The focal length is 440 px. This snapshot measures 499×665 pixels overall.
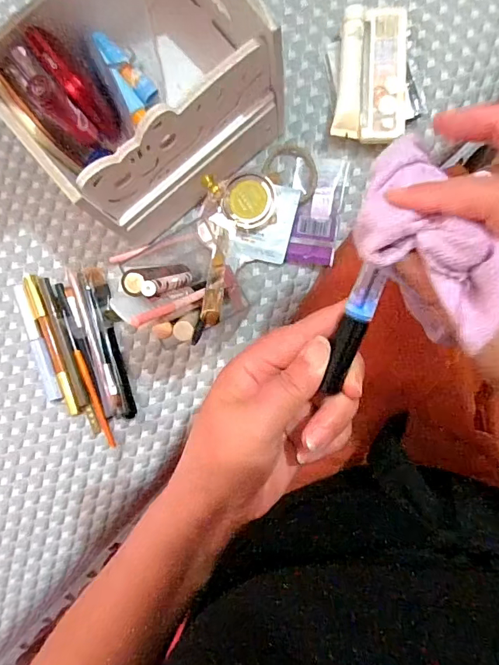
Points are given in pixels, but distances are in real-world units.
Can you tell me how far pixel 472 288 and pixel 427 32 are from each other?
32.5 centimetres

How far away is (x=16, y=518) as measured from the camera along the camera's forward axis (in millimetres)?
428

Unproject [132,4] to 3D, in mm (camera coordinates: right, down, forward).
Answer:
(-88, -248, 324)

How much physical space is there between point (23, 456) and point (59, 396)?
0.071 meters

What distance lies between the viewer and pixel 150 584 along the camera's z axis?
0.816 ft

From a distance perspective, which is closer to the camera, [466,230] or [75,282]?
[466,230]

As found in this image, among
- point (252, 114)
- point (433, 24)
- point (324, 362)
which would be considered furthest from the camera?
point (433, 24)

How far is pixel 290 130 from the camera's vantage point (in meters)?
0.412

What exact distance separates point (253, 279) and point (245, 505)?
0.220 meters

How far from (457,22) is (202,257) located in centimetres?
31.3

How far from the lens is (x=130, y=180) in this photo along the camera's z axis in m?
0.323

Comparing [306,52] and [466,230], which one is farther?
[306,52]

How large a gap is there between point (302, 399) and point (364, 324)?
5.3 centimetres

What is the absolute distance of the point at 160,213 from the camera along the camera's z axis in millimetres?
414

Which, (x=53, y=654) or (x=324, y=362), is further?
(x=53, y=654)

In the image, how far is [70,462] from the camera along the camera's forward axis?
1.388 feet

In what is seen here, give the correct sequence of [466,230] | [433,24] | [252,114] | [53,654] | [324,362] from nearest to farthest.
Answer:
[466,230], [324,362], [53,654], [252,114], [433,24]

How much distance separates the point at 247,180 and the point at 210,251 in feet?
0.240

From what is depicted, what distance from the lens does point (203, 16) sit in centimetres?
35.0

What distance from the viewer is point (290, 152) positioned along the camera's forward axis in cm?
40.4

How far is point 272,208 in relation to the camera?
15.62 inches

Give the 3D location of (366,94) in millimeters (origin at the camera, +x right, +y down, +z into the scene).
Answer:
(102, -206, 377)

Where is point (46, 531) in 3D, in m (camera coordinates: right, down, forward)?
(-0.200, 0.196, 0.429)
